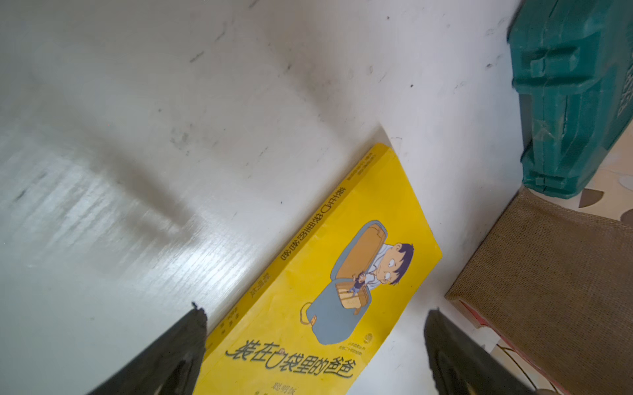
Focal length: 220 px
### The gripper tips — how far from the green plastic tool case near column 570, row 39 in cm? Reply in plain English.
roughly 25.4 cm

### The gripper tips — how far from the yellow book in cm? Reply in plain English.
roughly 8.0 cm

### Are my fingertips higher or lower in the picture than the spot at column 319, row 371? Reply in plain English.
The fingertips are higher in the picture.

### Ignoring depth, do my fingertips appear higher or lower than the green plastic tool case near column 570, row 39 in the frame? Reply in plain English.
The fingertips are lower in the frame.

